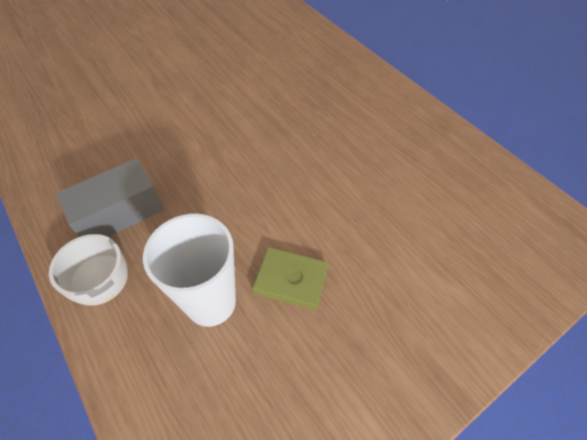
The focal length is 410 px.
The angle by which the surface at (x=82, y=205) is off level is 0°.
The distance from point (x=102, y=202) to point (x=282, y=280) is 0.209 metres.
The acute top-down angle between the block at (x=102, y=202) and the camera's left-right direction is 33°.
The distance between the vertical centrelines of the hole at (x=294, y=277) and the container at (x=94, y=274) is 0.208 metres.
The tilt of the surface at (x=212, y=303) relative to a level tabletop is 84°.
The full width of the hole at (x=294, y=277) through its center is 0.017 metres.
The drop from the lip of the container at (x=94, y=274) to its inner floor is 0.032 metres.
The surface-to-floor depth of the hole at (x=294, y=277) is 0.003 metres.
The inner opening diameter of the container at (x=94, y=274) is 0.061 metres.
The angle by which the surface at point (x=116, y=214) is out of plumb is 0°.
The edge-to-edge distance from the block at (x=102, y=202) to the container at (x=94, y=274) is 0.011 metres.
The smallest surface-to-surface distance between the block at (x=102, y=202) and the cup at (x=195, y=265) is 0.104 metres.
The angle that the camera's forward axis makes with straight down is 34°.
